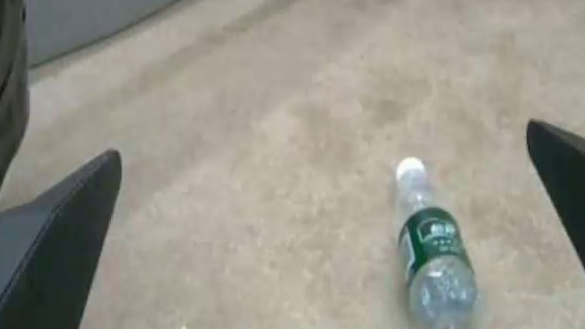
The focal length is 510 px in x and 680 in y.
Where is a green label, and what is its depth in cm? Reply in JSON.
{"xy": [434, 254], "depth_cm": 42.8}
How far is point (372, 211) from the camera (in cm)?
56.0
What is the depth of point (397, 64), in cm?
77.7
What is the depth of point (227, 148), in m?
0.64
